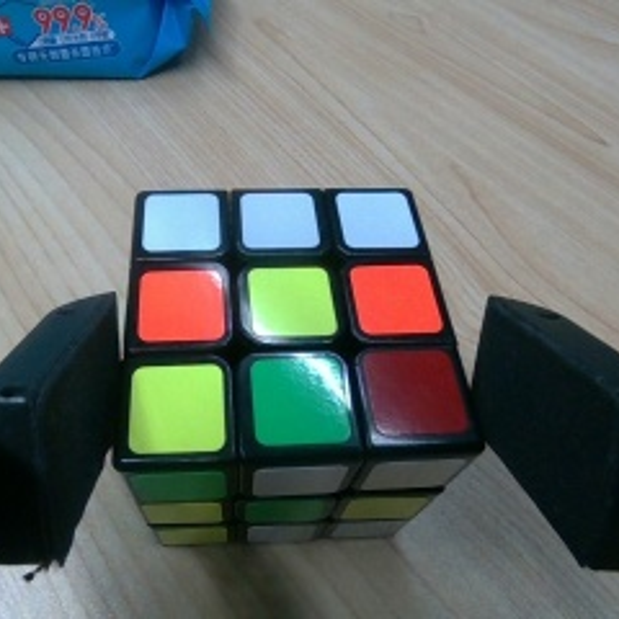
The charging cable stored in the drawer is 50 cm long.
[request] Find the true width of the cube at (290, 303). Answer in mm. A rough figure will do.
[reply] Approximately 50 millimeters
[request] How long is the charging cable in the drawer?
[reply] 50 cm
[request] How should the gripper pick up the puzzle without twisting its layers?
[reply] Squeeze opposite sides evenly and lift straight up
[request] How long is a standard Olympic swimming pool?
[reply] A standard Olympic swimming pool is 50 metres long.
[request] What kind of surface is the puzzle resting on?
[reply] It is resting on a light surface with a wood-grain pattern.
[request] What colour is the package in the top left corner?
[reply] Mostly blue
